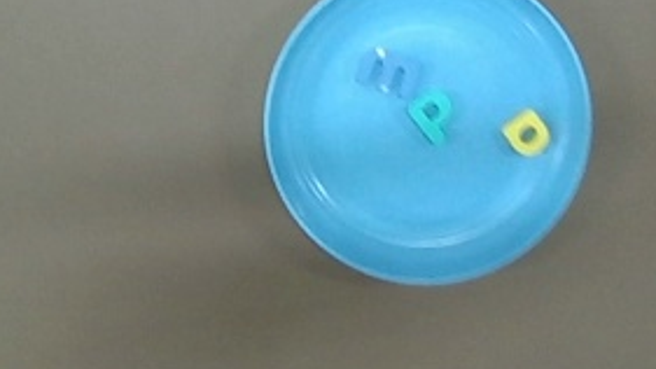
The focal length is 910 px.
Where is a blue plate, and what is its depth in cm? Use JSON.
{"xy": [433, 199], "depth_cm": 57.0}
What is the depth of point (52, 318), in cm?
58.3
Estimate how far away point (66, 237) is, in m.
0.58
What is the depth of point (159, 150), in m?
0.57
